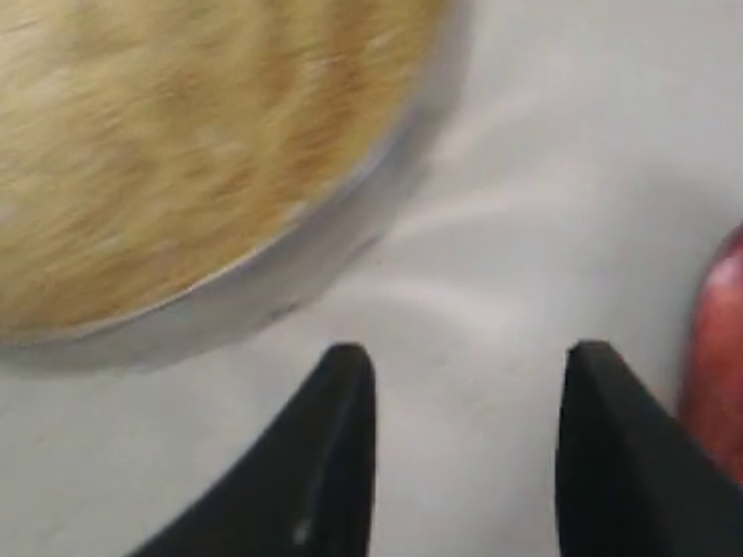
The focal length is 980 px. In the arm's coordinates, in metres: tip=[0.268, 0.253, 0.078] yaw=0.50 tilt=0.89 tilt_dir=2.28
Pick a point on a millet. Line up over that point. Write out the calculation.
Millet: at (140, 76)
Going straight down, the gripper lands at: (571, 525)
Error right in the image ≈ -0.091 m
Error up in the image ≈ 0.094 m
Image right, in the arm's axes = (cos(yaw), sin(yaw)) = (cos(0.50), sin(0.50)) = (0.878, 0.479)
Image up, in the arm's axes = (-sin(yaw), cos(yaw)) = (-0.479, 0.878)
Move = error right * image right + error up * image up = -0.091 * (0.878, 0.479) + 0.094 * (-0.479, 0.878) = (-0.125, 0.039) m
New position = tip + move = (0.268, 0.253) + (-0.125, 0.039) = (0.143, 0.292) m
Length of the move = sqrt((-0.125)^2 + 0.039^2) = 0.131 m
Lined up already (within 0.02 m)? 0.131 >= 0.02, so no
